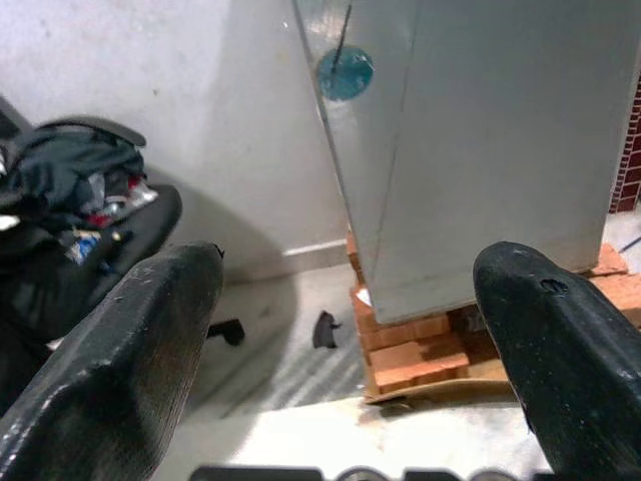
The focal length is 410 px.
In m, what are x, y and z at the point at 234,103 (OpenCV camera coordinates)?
(-0.225, -0.347, 1.024)

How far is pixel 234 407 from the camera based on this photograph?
3.293 ft

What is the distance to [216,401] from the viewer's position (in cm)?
102.9

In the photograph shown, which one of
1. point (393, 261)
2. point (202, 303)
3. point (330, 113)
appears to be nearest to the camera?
point (202, 303)

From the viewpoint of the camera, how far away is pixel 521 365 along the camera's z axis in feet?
0.265

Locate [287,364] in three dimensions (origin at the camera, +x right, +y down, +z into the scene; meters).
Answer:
(-0.094, 0.324, 1.064)

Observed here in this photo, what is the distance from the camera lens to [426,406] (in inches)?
34.99

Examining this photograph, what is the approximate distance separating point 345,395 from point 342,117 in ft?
2.171

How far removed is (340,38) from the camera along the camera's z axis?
0.513 metres

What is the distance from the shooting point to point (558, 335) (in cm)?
6.9

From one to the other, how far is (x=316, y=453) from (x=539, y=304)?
2.986ft

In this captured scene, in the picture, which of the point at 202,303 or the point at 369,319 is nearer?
the point at 202,303

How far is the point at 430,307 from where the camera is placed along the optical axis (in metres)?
0.806

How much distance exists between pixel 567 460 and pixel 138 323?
0.247 feet

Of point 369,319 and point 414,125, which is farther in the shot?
point 369,319

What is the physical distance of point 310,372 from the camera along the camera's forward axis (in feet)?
3.373

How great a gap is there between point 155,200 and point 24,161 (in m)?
0.261

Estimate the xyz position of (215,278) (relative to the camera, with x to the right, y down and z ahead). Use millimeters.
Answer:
(-26, 9, 98)

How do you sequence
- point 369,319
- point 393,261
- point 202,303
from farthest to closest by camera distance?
1. point 369,319
2. point 393,261
3. point 202,303

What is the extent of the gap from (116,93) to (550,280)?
3.777 ft

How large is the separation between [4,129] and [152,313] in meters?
1.215

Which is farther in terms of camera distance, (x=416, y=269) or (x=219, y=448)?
(x=219, y=448)

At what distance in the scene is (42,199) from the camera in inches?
31.91
